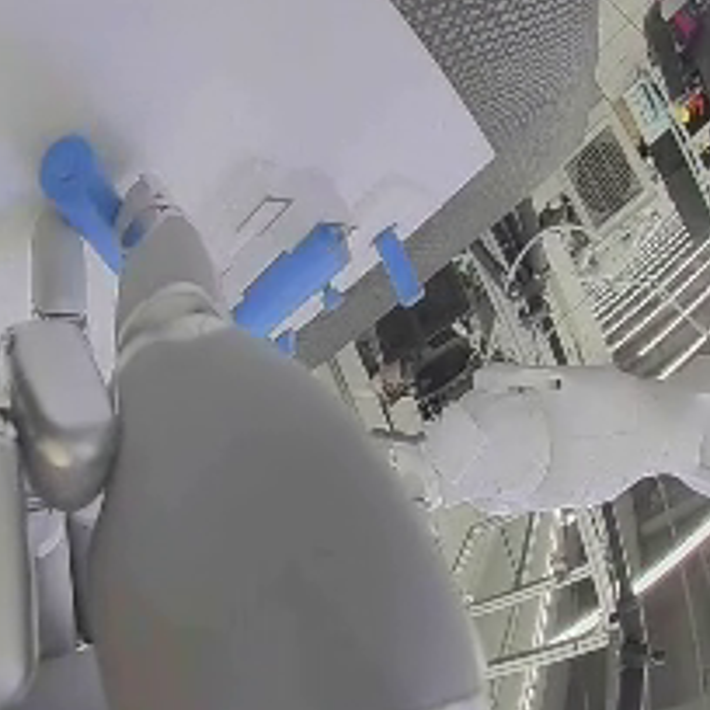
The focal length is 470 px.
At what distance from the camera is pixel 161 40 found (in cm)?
9.4

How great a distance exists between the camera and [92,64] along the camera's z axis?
3.34 inches

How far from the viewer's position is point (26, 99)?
0.079 m

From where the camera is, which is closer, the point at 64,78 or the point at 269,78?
the point at 64,78

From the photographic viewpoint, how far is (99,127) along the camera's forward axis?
0.327ft

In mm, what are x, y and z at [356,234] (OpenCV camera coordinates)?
(3, -59, 299)

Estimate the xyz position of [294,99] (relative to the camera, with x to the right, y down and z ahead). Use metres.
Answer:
(-0.016, -0.066, 0.145)

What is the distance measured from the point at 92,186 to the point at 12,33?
3.6 cm

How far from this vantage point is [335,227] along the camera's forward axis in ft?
0.658

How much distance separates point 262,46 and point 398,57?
0.227ft

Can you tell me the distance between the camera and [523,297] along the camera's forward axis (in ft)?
2.788

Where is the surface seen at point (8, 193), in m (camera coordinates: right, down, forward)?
(-0.085, -0.035, 0.094)

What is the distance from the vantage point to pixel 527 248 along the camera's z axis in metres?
0.824

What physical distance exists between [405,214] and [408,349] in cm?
176.9

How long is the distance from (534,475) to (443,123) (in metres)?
0.309

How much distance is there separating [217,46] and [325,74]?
4.8 centimetres

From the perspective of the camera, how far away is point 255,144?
0.493 feet

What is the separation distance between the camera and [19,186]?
0.094m

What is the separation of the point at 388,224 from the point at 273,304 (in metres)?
0.141
